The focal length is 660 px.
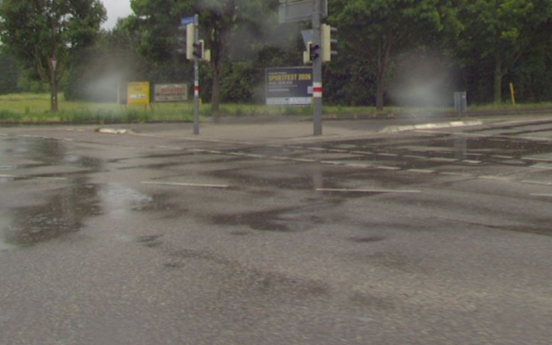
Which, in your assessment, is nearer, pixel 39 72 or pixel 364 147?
pixel 364 147

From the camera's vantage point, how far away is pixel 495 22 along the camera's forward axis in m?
38.1

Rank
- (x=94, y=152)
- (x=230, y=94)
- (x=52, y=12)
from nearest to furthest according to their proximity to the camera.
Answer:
(x=94, y=152) < (x=52, y=12) < (x=230, y=94)

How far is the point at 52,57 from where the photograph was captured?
125 feet

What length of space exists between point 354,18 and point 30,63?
762 inches

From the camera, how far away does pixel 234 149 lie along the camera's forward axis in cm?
1726

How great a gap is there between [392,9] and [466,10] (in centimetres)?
923

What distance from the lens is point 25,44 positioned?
122 ft

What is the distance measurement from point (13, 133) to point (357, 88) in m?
31.8

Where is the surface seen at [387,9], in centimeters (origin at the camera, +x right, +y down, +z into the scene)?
(571, -804, 3315)

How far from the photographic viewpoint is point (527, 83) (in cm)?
4346

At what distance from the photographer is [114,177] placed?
1159 centimetres

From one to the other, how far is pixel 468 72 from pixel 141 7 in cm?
2487

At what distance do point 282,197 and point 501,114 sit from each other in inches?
516

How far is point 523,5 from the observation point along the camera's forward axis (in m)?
38.0

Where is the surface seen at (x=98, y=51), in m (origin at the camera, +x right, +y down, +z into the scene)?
(-10.21, -6.78, 37.71)

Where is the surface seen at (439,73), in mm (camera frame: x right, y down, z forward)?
(12226, -7192, 49218)

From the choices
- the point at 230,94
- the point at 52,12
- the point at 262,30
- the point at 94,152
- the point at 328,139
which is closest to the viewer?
the point at 94,152

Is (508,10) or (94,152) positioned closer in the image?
(94,152)

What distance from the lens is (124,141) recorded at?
68.2 feet

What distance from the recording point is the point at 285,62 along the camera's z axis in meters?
59.6

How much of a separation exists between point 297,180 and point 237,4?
23026 millimetres

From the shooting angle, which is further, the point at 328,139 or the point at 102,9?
the point at 102,9
